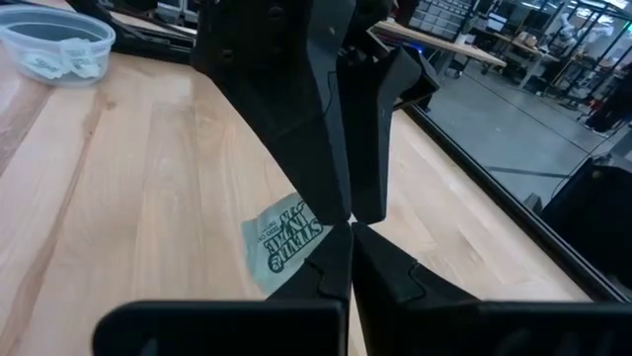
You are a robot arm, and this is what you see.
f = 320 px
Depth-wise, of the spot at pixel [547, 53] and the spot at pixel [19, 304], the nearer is the spot at pixel [19, 304].
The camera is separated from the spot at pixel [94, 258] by 0.212 metres.
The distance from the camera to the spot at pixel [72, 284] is 0.195 metres.
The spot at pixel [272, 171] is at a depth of 0.347 metres.
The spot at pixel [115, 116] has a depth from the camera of 0.337 metres.
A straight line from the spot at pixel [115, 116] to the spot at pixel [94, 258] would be 0.185 metres long.
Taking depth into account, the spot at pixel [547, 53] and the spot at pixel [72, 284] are 6.456 metres apart.
